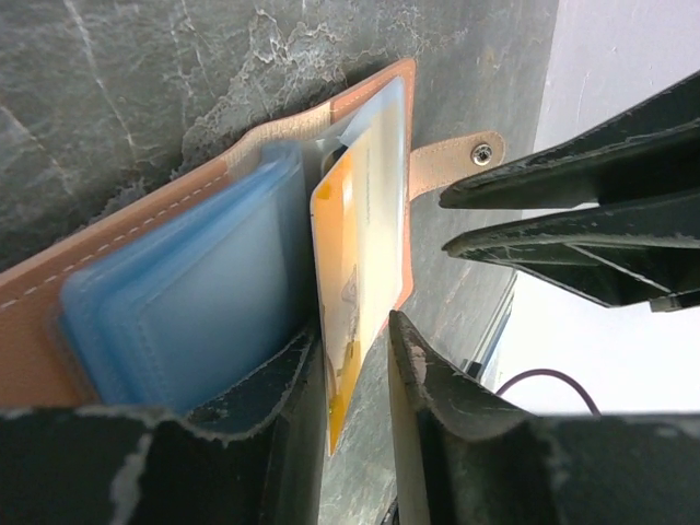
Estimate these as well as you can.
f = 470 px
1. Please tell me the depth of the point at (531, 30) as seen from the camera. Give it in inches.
14.4 inches
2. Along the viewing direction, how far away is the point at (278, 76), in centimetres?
11.5 centimetres
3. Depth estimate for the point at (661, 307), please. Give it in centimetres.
17.7 centimetres
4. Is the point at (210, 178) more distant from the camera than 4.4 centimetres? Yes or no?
yes
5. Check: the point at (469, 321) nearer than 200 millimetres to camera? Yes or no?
no
